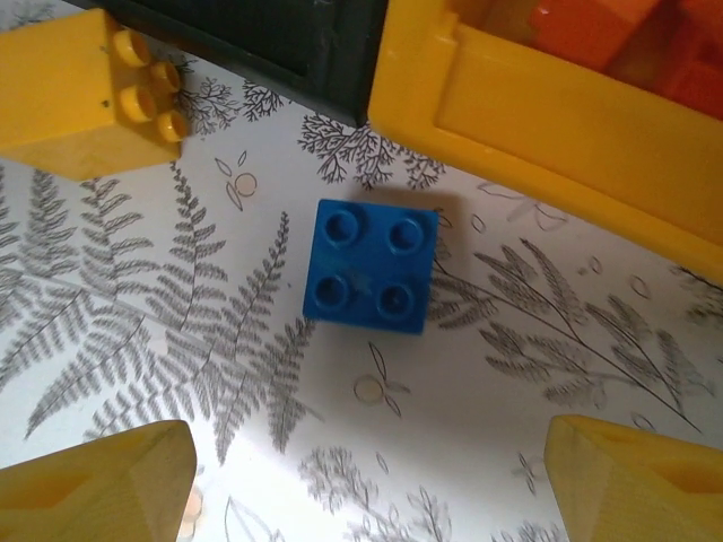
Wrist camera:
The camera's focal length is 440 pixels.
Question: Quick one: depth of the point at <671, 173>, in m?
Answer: 0.085 metres, roughly.

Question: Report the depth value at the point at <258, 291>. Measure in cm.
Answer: It's roughly 13.6 centimetres from the lens.

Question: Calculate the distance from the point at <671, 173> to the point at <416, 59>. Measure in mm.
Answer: Around 55 millimetres.

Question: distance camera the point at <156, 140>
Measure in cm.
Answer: The depth is 12.8 centimetres.

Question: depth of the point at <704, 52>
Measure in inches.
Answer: The point at <704, 52> sits about 3.8 inches away.

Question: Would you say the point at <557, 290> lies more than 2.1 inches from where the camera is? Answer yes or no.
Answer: yes

